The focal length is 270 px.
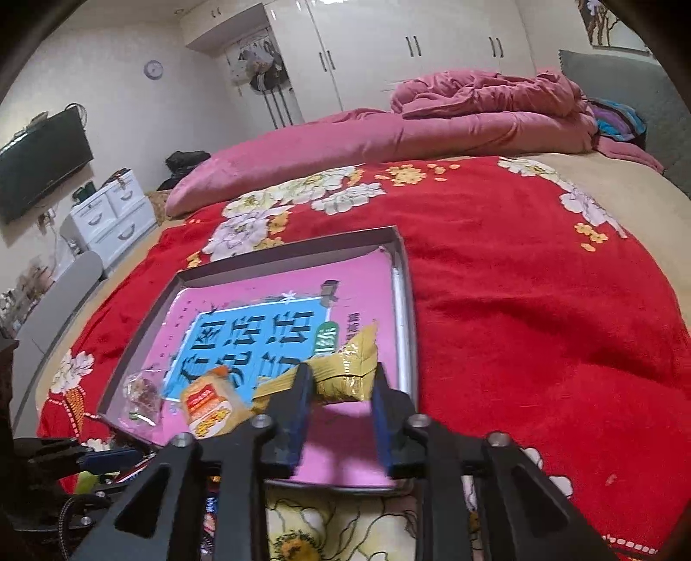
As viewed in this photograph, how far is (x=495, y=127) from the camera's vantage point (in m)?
0.457

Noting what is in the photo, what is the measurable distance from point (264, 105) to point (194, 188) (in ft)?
9.281

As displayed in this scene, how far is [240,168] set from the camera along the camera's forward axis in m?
0.595

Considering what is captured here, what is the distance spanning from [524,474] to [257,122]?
3676 millimetres

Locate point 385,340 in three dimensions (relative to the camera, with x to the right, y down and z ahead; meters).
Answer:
(0.032, 0.028, 0.193)

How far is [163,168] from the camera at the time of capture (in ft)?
5.561

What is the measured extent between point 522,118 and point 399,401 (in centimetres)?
76.6

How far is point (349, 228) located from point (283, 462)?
0.287 m

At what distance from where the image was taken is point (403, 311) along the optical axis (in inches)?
7.92

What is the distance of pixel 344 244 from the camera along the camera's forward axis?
0.272m

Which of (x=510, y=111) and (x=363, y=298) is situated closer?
(x=363, y=298)

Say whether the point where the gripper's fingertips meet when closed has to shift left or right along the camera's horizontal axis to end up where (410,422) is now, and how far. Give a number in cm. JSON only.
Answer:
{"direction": "right", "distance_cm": 2.0}

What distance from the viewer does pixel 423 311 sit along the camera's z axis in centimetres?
20.2

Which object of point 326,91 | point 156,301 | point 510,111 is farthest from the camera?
point 326,91

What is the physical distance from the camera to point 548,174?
0.966 ft

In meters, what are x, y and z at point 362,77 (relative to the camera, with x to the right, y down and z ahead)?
(0.177, -2.038, 1.752)

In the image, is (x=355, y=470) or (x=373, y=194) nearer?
(x=355, y=470)

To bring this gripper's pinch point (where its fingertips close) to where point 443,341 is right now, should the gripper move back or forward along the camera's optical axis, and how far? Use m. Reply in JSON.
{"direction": "forward", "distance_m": 0.049}

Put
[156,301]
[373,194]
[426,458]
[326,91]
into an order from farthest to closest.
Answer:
[326,91], [373,194], [156,301], [426,458]

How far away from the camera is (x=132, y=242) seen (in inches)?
47.31

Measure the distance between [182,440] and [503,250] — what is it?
26.5 centimetres

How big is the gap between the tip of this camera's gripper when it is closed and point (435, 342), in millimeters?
83

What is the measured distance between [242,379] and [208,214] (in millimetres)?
514

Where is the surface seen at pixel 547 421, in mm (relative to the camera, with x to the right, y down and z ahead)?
(123, 72, 112)

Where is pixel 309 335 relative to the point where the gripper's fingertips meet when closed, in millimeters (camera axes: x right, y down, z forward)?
(-29, -9, 89)

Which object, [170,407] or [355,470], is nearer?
[355,470]

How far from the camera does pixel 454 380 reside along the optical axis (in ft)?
0.508
